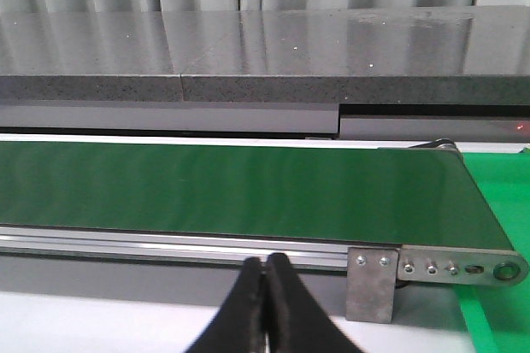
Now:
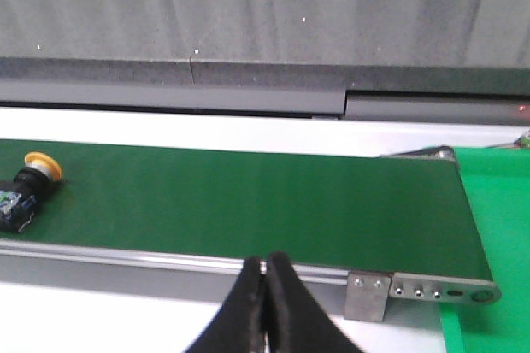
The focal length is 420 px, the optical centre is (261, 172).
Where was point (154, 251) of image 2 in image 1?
[125, 231]
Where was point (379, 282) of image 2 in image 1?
[384, 259]
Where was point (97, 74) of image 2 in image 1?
[85, 92]
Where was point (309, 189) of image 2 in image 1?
[302, 175]
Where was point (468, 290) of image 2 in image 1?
[488, 263]
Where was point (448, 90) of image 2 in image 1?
[444, 101]
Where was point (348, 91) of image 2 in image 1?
[341, 106]
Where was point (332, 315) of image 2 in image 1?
[333, 316]
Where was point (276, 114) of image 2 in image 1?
[268, 134]
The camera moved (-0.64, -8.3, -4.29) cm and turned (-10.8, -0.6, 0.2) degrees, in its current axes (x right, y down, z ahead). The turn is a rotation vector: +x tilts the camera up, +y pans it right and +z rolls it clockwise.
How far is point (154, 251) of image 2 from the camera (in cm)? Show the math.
Same point in image 1: (125, 231)
Lens distortion: small
With the camera's turn undone = (125, 231) rotated by (10.8, 0.6, -0.2) degrees = (131, 152)
Parallax in y = 152 − 251 = -99 px
Pixels from centre = 152 − 172 = -20 px
Depth = (focal length × move down − pixels from centre × move ahead) ÷ parallax = (420 × (-8.3) − (-20) × (-4.29)) ÷ (-99) = (-3486 − 85.8) ÷ (-99) = -3571.8 ÷ (-99) = 36.1 cm
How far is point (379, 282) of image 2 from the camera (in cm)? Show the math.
Same point in image 1: (384, 259)
Lens distortion: small
With the camera's turn undone = (384, 259) rotated by (10.8, 0.6, -0.2) degrees = (386, 178)
Parallax in y = 178 − 282 = -104 px
Pixels from centre = 178 − 172 = 6 px
Depth = (focal length × move down − pixels from centre × move ahead) ÷ parallax = (420 × (-8.3) − 6 × (-4.29)) ÷ (-104) = (-3486 − (-25.74)) ÷ (-104) = -3460.26 ÷ (-104) = 33.3 cm
